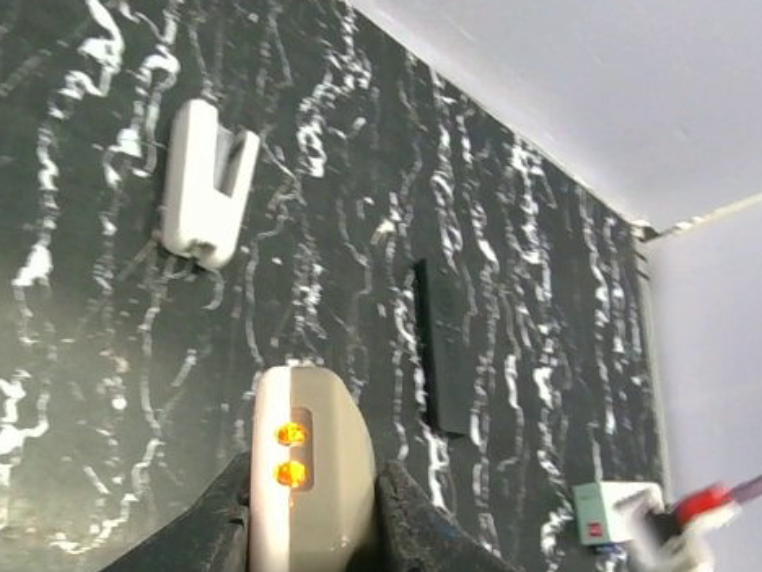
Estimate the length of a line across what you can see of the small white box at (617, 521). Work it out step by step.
Real size ≈ 5.8 cm
Opposite edges: (617, 481), (617, 543)
Size in pixels = 543 − 481 = 62 px
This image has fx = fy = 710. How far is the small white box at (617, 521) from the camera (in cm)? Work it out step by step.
Distance from the camera = focal length × real size ÷ size in pixels = 710 × 5.8 ÷ 62 = 66.4 cm
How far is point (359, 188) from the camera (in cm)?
57.0
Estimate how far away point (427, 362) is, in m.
0.57
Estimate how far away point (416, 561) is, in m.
0.09
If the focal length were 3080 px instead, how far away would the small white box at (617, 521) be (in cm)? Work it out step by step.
Distance from the camera = focal length × real size ÷ size in pixels = 3080 × 5.8 ÷ 62 = 288.1 cm
